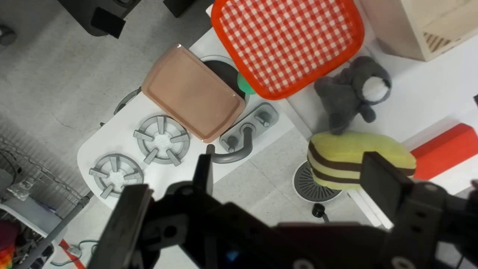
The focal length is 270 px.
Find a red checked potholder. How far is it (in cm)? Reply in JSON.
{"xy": [289, 38], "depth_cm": 23.4}
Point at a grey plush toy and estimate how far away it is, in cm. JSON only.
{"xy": [352, 90], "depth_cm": 22.7}
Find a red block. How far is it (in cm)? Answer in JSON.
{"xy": [452, 148], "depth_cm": 25.8}
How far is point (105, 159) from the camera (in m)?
0.71
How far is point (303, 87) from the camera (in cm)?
24.7
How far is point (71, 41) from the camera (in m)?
1.06
